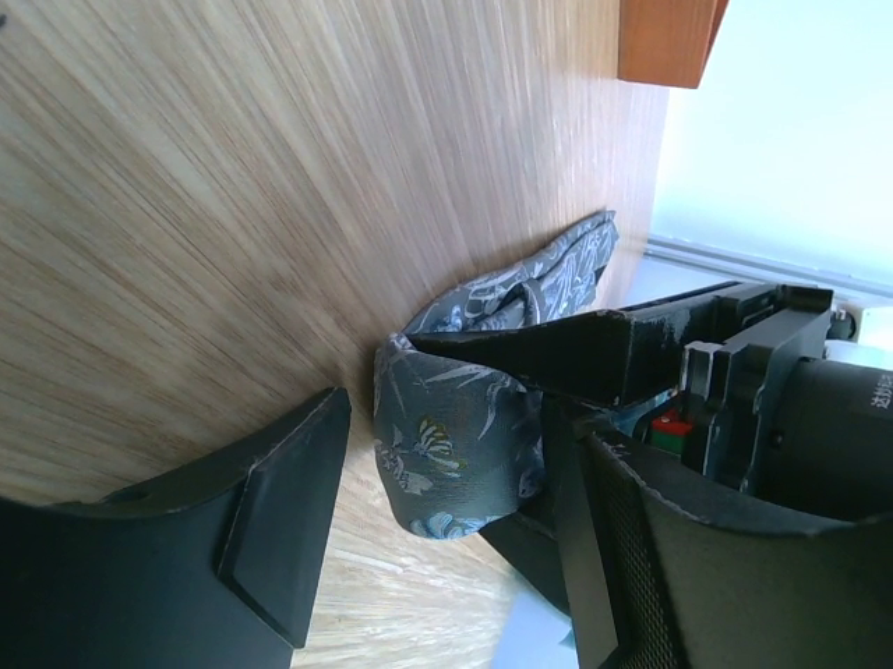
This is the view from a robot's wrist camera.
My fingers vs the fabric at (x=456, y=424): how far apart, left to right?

Right: 0.2 inches.

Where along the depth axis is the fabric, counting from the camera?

Around 5.2 inches.

